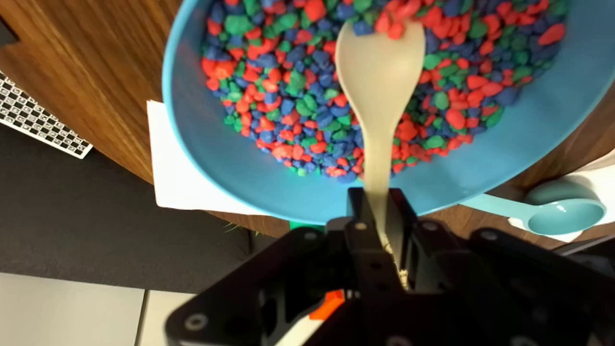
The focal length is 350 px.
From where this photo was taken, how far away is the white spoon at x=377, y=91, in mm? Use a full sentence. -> The white spoon at x=377, y=91 has a depth from the camera of 149 mm.
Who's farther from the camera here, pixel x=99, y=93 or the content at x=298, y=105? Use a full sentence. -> Given pixel x=99, y=93 and the content at x=298, y=105, the farther one from the lens is pixel x=99, y=93.
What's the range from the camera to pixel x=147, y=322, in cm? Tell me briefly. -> The range from the camera to pixel x=147, y=322 is 122.5 cm.
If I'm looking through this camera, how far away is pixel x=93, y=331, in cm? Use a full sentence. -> The estimated depth of pixel x=93, y=331 from the camera is 112.7 cm.
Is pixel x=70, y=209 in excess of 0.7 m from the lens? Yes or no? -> Yes.
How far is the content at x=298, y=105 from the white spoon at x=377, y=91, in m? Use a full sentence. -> Measured point to point, the content at x=298, y=105 and the white spoon at x=377, y=91 are 0.042 m apart.
